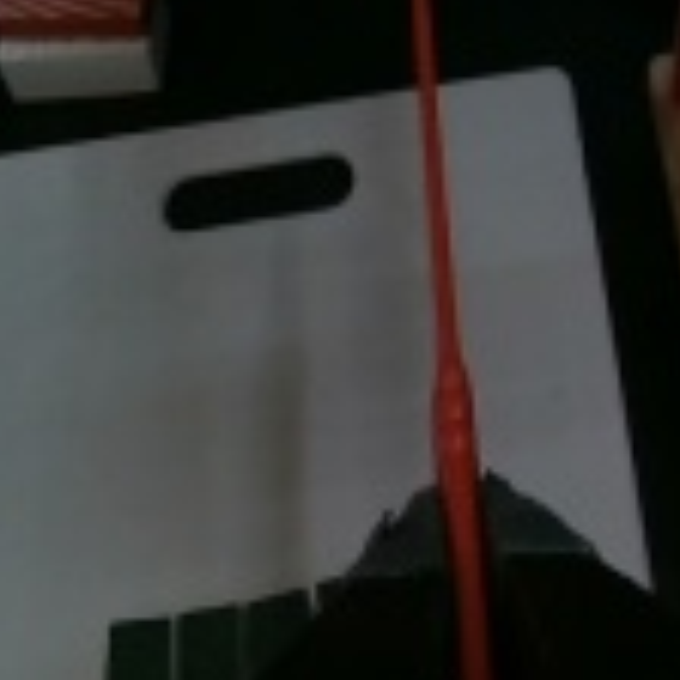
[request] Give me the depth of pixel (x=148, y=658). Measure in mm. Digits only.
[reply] 313
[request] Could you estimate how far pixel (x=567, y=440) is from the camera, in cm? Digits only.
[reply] 35.0
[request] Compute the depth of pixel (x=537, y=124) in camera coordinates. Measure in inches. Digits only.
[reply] 16.3
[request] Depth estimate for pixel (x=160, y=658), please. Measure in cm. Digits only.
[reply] 31.2
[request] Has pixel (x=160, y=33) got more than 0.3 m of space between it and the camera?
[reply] yep
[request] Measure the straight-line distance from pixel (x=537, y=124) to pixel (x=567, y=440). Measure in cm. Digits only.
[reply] 11.7
